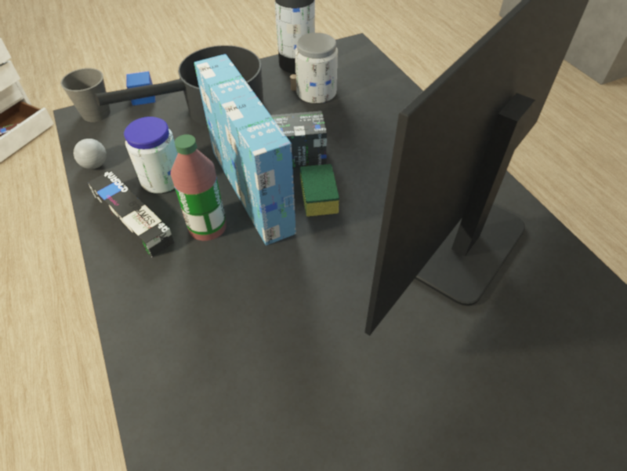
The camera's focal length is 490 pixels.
Operator: Which of the point at (219,170) and the bottle @ (197,191) is at the front, depth-wise?
Robot: bottle @ (197,191)
Operator: Roughly how far is the point at (60,166) from the cup @ (87,96) in the actual scene (cm)? Digits only.
Robot: 120.7
Operator: The jar @ (316,67) is how far from the camera (cm)? Digits only.
Robot: 100.2
Operator: Not the pixel distance, the real one: how far is the box @ (248,147) from the jar @ (316,67) (cm)? Digits only.
Robot: 40.2
Operator: Camera-to-box @ (248,147) range (cm)? Digits only.
Robot: 68.1
Operator: Which would the camera see as farther away: the cup @ (87,96) or the point at (60,166)?
Robot: point at (60,166)
Operator: What's the camera depth reading for the point at (96,151) (cm)? Digits only.
Robot: 91.1
Operator: How far does the point at (219,170) sit from the bottle @ (197,191) (cm)? Digits only.
Robot: 20.9
